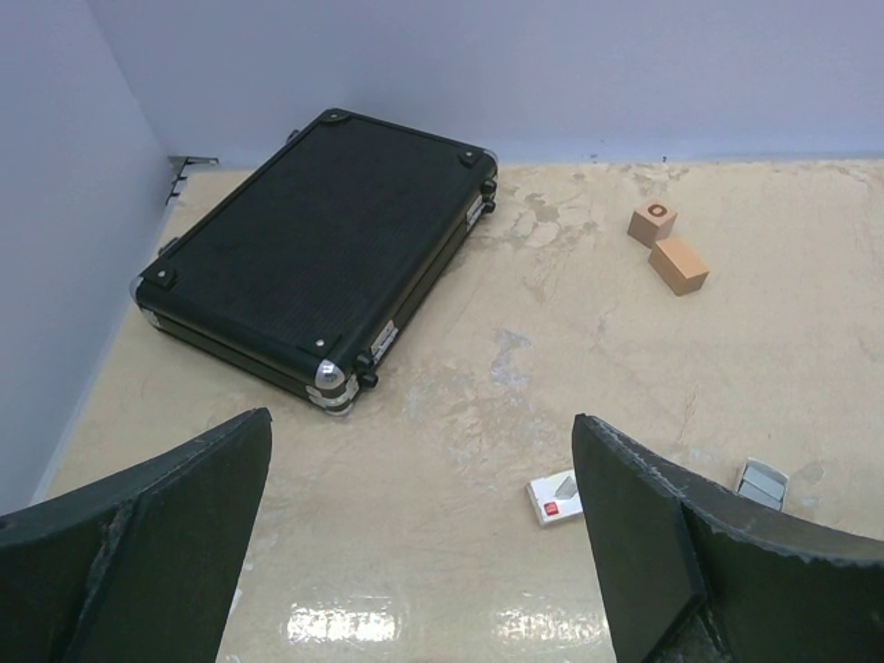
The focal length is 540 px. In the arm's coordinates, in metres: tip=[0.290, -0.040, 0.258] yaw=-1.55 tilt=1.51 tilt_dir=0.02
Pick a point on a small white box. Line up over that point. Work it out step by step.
Small white box: pixel (554, 493)
Spot straight below the gripper: (448, 612)
Offset right in the image ≈ 0.073 m
Offset up in the image ≈ 0.069 m
Image right, in the arm's axes = (cos(yaw), sin(yaw)) = (cos(-1.55), sin(-1.55)) = (0.021, -1.000)
Image up, in the arm's axes = (-sin(yaw), cos(yaw)) = (1.000, 0.021)
Move = offset right · image right + offset up · image up = 0.073 · (0.021, -1.000) + 0.069 · (1.000, 0.021) = (0.071, -0.072) m
New position = tip + move = (0.290, -0.040) + (0.071, -0.072) = (0.361, -0.112) m
Distance to move = √(0.071² + (-0.072)²) = 0.101 m
Already lined up (within 0.02 m)? 0.101 ≥ 0.02, so no
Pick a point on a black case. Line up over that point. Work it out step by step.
Black case: pixel (299, 279)
Spot straight below the gripper: (448, 612)
Offset right in the image ≈ -0.115 m
Offset up in the image ≈ 0.228 m
Image right, in the arm's axes = (cos(yaw), sin(yaw)) = (cos(-1.55), sin(-1.55)) = (0.021, -1.000)
Image up, in the arm's axes = (-sin(yaw), cos(yaw)) = (1.000, 0.021)
Move = offset right · image right + offset up · image up = -0.115 · (0.021, -1.000) + 0.228 · (1.000, 0.021) = (0.226, 0.120) m
New position = tip + move = (0.290, -0.040) + (0.226, 0.120) = (0.516, 0.080) m
Distance to move = √(0.226² + 0.120²) = 0.256 m
Already lined up (within 0.02 m)? 0.256 ≥ 0.02, so no
